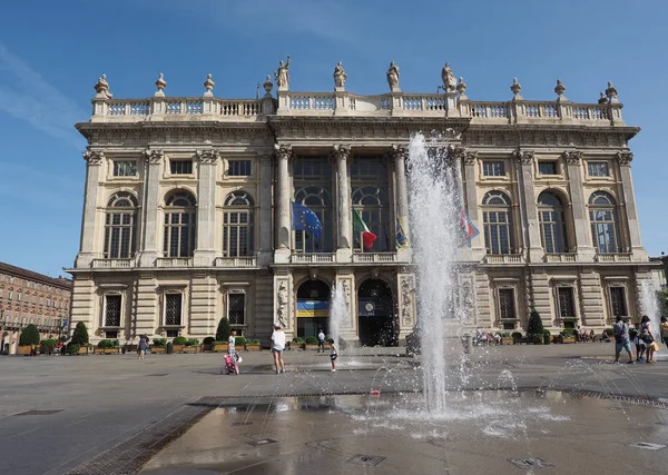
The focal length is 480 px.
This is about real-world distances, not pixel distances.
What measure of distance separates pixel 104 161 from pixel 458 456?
1580 inches

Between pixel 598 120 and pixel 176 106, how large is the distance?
36.3 m

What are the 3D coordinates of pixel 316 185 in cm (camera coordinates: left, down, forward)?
(143, -433, 4012)

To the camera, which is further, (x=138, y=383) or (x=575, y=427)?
(x=138, y=383)

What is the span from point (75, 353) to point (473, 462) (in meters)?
34.7

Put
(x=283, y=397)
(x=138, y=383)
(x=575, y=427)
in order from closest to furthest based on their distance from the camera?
(x=575, y=427), (x=283, y=397), (x=138, y=383)

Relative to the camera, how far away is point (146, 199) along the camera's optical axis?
38344 mm

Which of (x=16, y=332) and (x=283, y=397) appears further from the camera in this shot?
(x=16, y=332)

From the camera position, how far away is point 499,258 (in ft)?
128

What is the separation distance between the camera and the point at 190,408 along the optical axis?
899cm

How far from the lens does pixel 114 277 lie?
122 feet

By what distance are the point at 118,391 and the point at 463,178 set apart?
3381cm

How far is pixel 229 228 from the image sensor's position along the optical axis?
128ft

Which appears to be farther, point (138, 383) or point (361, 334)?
point (361, 334)

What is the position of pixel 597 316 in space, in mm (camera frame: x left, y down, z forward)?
(-20958, 6292, 38594)

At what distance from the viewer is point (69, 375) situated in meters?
17.2

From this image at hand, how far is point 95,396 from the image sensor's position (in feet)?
36.2

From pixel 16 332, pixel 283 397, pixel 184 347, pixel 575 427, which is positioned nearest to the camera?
pixel 575 427

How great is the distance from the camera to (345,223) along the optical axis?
37594mm

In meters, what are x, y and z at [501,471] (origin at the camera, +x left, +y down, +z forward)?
(-1.65, 2.30, 4.77)

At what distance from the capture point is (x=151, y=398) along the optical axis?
10469 mm

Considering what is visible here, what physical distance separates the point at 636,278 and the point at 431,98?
22.2m

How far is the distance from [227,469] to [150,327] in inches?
1339
